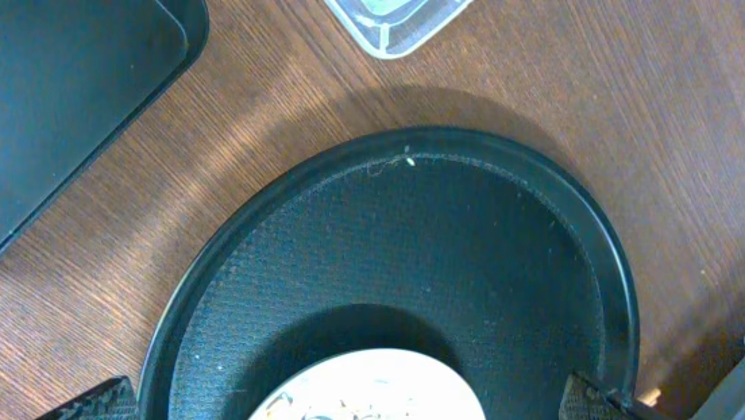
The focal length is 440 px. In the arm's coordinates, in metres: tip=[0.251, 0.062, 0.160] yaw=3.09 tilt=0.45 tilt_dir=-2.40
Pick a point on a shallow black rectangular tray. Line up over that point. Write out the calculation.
Shallow black rectangular tray: pixel (45, 72)
Spot straight below the gripper: (257, 260)
Offset right in the image ≈ -0.100 m
Offset up in the image ≈ 0.097 m
Image right, in the arm's axes = (cos(yaw), sin(yaw)) = (cos(3.09), sin(3.09)) = (-0.999, 0.052)
Image up, in the arm's axes = (-sin(yaw), cos(yaw)) = (-0.052, -0.999)
Move = offset right · image right + offset up · image up = -0.100 · (-0.999, 0.052) + 0.097 · (-0.052, -0.999) = (0.095, -0.102) m
Goal = tip + move = (0.251, 0.062) + (0.095, -0.102) = (0.346, -0.040) m
Length of the move = √(0.095² + (-0.102)²) = 0.139 m
Lined up before the move (within 0.02 m)? 0.139 ≥ 0.02, so no
